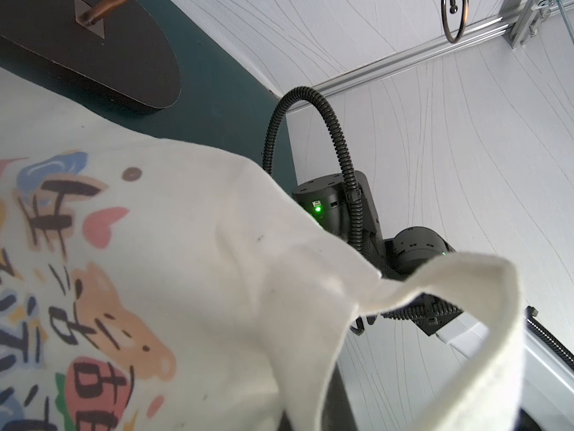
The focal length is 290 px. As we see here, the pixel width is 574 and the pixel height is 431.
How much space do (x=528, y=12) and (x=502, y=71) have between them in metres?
0.111

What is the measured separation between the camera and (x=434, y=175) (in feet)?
2.102

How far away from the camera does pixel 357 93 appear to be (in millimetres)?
734

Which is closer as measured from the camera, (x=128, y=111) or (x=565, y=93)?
(x=128, y=111)

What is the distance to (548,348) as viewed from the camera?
0.239 metres

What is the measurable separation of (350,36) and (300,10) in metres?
0.130

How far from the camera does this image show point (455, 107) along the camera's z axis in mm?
631

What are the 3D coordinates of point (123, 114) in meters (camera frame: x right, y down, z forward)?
(-0.164, -0.096, 0.312)

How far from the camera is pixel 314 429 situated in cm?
6.6

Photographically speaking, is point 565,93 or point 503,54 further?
point 503,54

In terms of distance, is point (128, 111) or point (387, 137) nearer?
point (128, 111)

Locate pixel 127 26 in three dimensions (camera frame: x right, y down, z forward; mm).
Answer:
(-160, -180, 310)

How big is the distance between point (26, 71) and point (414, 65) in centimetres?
71.8

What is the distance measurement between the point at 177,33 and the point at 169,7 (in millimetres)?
33

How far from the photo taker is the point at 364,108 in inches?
28.52

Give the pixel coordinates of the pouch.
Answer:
[195, 283]

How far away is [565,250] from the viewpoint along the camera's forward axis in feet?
1.714

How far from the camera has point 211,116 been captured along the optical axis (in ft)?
1.456
